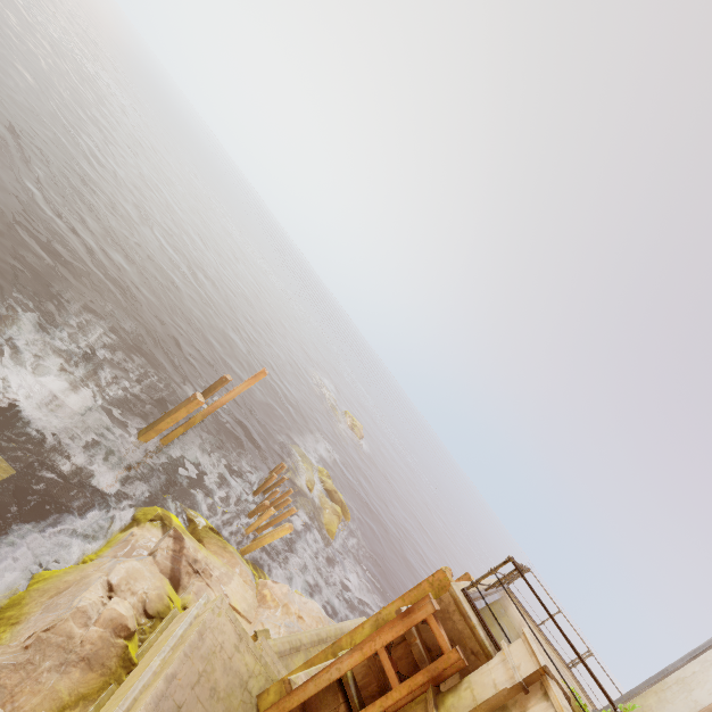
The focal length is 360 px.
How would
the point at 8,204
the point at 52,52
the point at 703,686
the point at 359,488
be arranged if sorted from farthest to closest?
the point at 52,52 > the point at 359,488 > the point at 8,204 > the point at 703,686

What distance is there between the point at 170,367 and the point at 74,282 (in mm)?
6155

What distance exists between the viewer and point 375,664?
5788 millimetres

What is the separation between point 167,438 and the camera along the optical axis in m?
14.7

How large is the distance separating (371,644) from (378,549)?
93.8 feet

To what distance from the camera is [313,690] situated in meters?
5.65

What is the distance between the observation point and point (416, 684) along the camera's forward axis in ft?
17.0

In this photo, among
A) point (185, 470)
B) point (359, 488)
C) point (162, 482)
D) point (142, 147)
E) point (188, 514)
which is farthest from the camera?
point (142, 147)

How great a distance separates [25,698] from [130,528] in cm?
516

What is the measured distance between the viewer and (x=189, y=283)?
1308 inches

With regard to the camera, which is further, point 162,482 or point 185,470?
point 185,470

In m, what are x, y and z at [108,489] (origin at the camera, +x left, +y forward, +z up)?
(8.43, 12.44, -4.55)

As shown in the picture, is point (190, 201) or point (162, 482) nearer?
point (162, 482)

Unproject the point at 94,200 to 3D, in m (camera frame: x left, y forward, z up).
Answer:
(19.25, 26.85, 11.44)

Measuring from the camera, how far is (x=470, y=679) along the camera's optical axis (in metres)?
4.90

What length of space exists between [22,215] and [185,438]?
540 inches

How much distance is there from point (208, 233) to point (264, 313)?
15.5 meters

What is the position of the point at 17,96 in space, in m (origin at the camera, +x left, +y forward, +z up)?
(24.96, 26.86, 19.17)

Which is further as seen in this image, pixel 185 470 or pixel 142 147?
pixel 142 147

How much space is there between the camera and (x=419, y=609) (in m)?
5.60

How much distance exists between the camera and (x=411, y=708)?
5099 millimetres

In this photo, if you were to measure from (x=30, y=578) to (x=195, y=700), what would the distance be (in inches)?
197

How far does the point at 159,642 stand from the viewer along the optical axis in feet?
25.7
